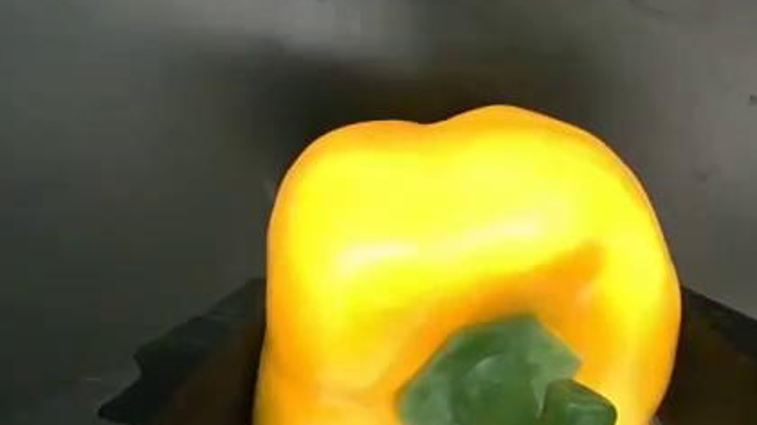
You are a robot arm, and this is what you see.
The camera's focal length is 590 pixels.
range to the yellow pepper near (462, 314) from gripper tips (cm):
2.6
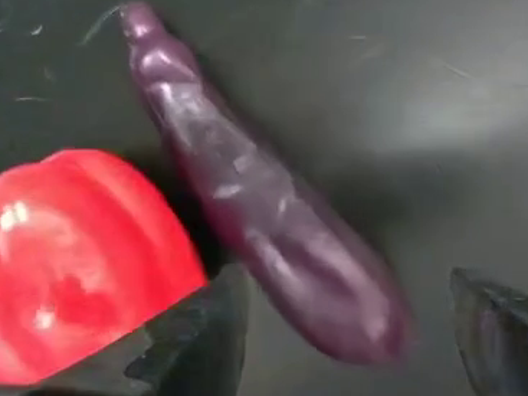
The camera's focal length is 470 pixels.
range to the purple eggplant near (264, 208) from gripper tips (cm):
5.6
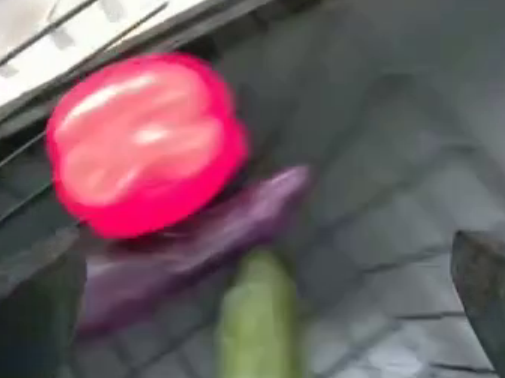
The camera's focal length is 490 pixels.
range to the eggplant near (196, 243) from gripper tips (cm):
12.5
